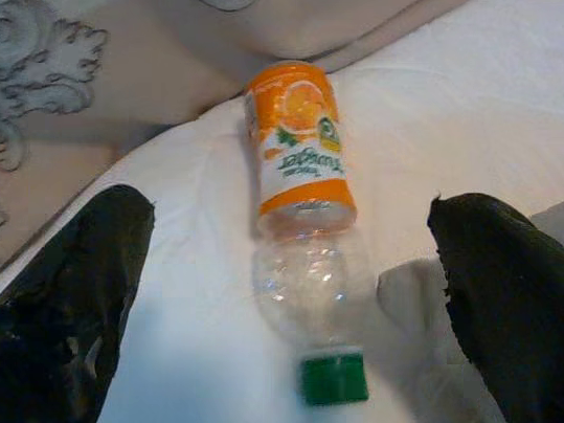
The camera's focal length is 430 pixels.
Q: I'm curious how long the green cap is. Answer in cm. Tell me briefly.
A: Probably 3.2 cm.
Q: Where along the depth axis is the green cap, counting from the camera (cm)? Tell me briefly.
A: The green cap sits about 20.6 cm away.
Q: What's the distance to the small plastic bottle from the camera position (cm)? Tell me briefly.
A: Its depth is about 22.5 cm.
